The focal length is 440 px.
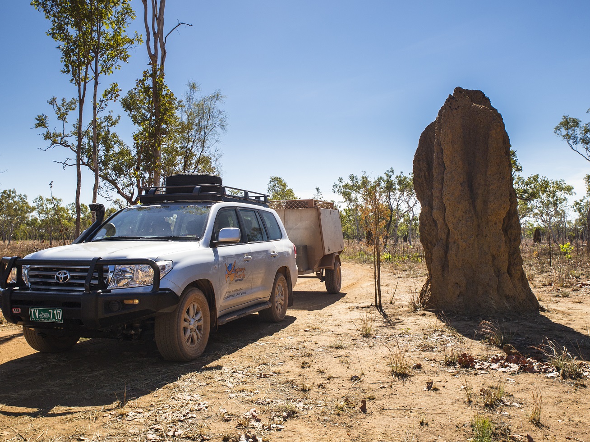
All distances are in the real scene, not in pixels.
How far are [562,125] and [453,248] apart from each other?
3640 cm

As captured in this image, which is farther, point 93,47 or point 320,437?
point 93,47

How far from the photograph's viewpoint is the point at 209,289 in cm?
587

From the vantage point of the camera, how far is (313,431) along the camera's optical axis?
359cm

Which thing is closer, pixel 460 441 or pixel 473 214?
pixel 460 441

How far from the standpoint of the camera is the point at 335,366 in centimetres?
540

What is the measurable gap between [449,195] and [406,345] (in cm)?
346

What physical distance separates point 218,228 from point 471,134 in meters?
5.48

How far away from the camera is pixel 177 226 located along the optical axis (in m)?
6.17

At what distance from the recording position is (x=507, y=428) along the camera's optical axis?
139 inches

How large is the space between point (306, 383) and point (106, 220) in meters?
3.83

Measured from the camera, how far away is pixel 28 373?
5.10 m

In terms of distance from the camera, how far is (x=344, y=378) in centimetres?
493

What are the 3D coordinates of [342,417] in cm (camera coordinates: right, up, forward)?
(41, -171, 386)

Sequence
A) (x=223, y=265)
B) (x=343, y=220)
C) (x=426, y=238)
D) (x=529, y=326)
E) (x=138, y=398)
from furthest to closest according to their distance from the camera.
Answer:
(x=343, y=220) → (x=426, y=238) → (x=529, y=326) → (x=223, y=265) → (x=138, y=398)

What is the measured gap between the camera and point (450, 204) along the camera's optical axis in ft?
27.7

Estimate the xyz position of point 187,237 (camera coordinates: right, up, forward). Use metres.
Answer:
(-1.44, -0.22, 5.94)

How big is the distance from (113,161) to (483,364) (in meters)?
24.3

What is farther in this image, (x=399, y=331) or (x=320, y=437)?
(x=399, y=331)

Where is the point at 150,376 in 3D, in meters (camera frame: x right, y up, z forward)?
(-1.59, -1.72, 4.90)

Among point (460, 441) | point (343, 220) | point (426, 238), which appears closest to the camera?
point (460, 441)

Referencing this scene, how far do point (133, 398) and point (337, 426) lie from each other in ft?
6.50

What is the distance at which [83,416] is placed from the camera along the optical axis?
3.81 m
